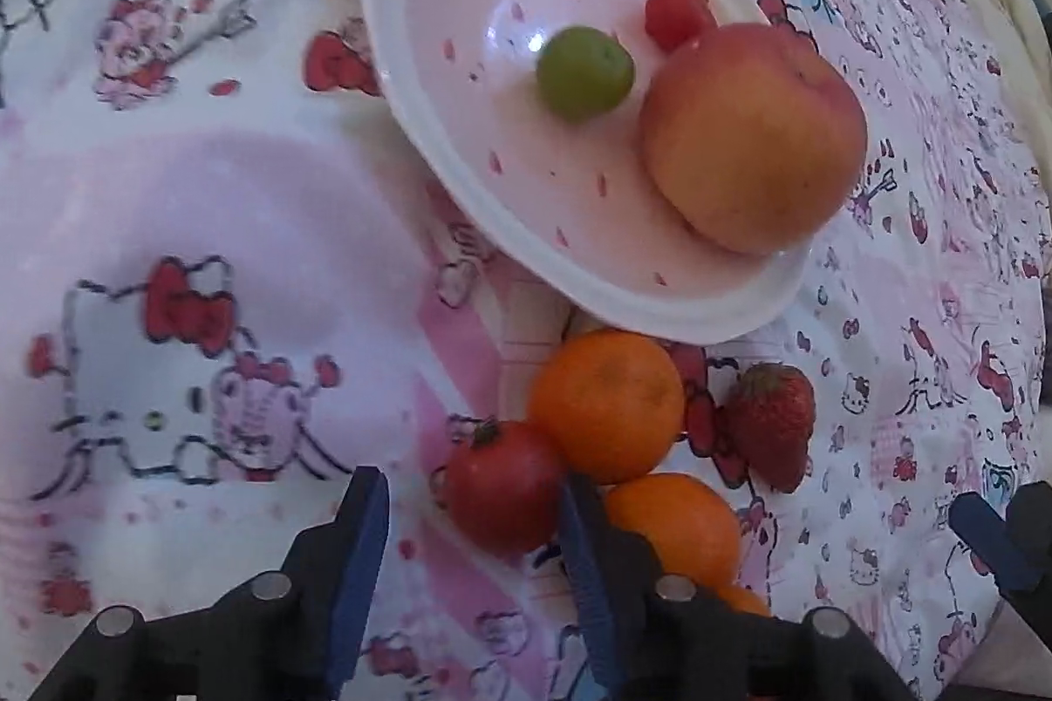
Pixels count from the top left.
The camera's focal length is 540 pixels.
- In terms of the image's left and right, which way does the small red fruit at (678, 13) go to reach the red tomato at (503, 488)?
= left
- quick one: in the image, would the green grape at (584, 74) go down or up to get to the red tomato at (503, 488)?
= down
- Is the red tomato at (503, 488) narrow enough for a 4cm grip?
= Yes.
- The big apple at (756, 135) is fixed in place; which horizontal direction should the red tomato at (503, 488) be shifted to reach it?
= right
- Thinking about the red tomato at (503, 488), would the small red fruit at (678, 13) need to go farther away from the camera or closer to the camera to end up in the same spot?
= closer
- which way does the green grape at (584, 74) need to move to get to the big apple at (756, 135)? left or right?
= right
